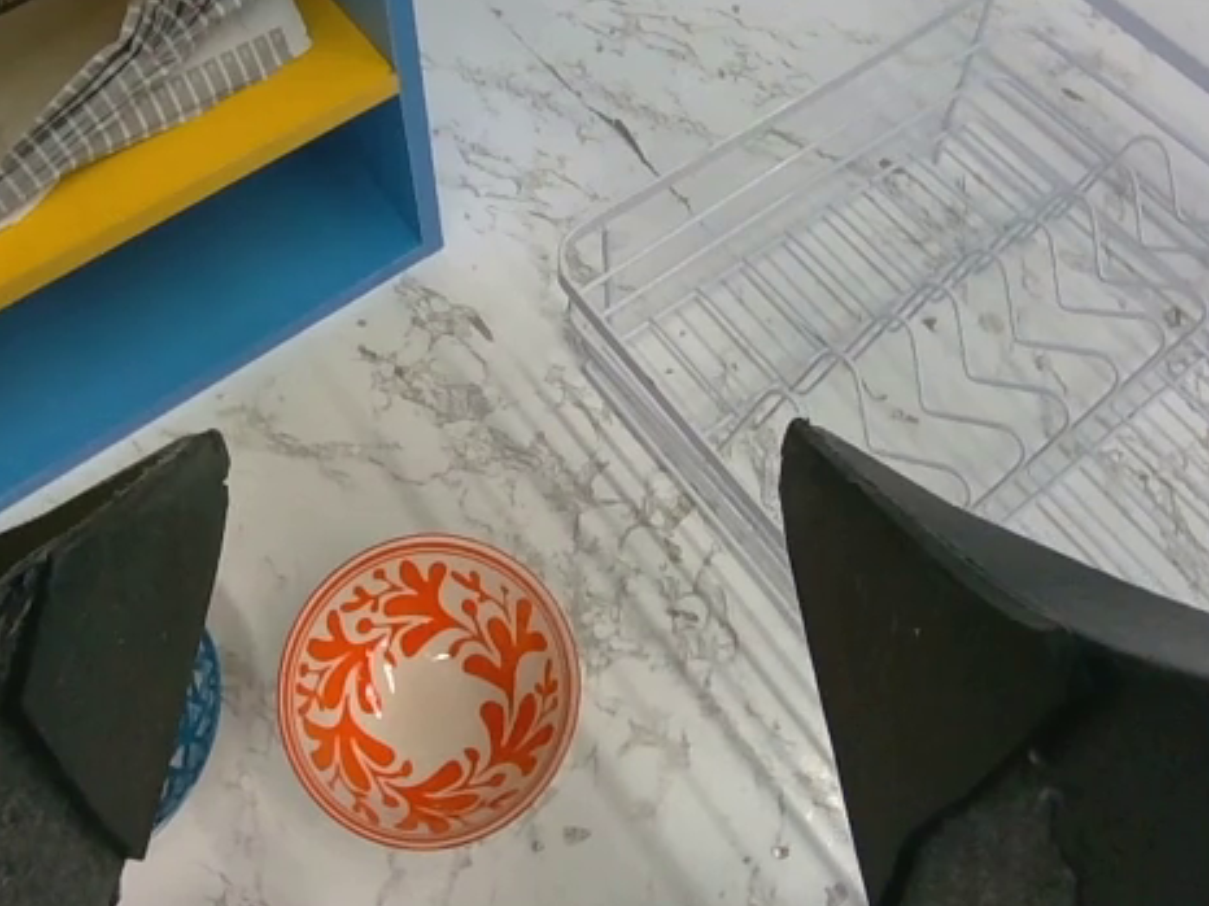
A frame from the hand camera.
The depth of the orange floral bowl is 43 centimetres.
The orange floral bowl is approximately 11 centimetres in width.
